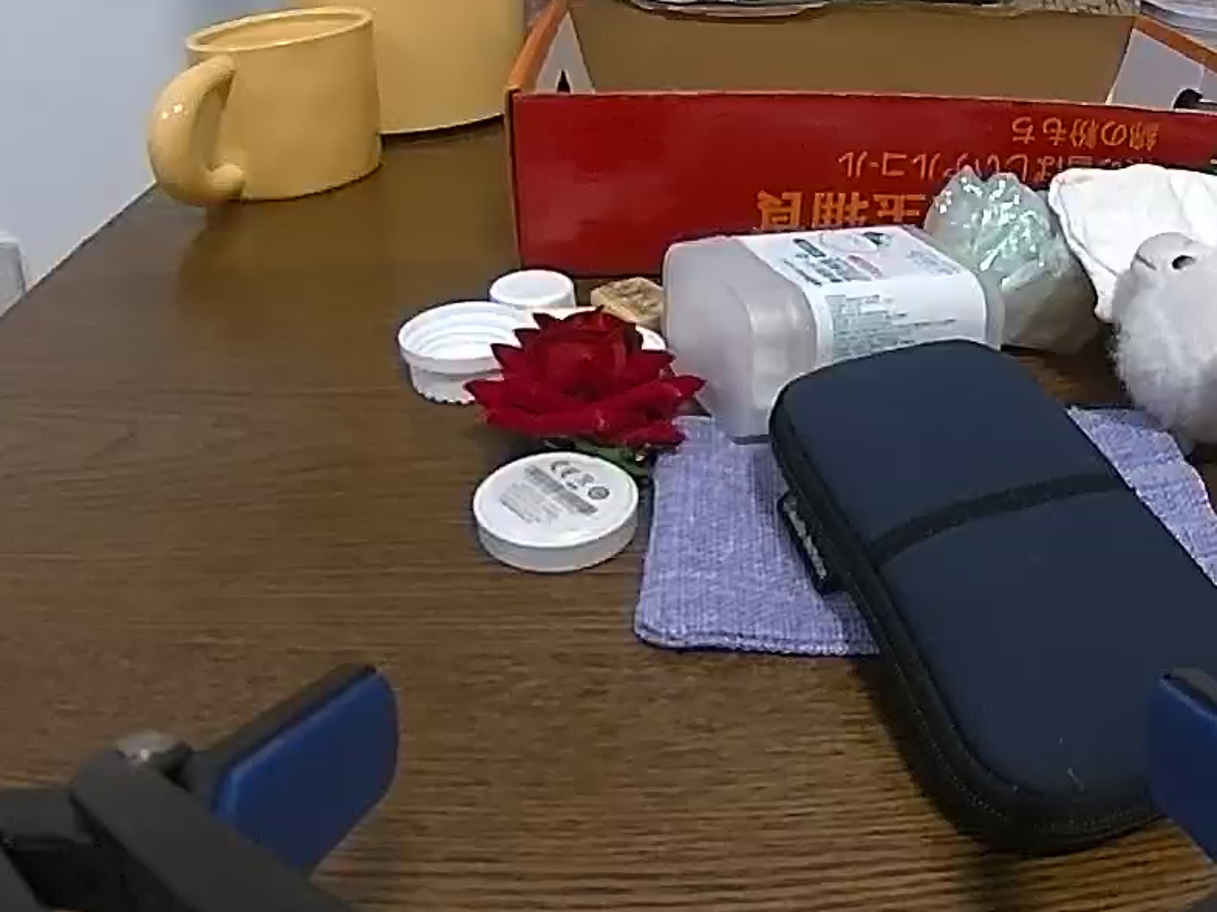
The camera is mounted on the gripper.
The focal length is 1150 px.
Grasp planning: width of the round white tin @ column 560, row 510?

The real width of the round white tin @ column 560, row 510 is roughly 4.1 cm.

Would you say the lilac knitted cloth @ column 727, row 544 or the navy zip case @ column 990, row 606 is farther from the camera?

Of the pair the lilac knitted cloth @ column 727, row 544 and the navy zip case @ column 990, row 606, the one farther out is the lilac knitted cloth.

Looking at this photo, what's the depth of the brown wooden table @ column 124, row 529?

The camera sees the brown wooden table @ column 124, row 529 at a depth of 27.1 cm.

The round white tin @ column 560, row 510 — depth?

The picture puts the round white tin @ column 560, row 510 at a depth of 27.2 cm.

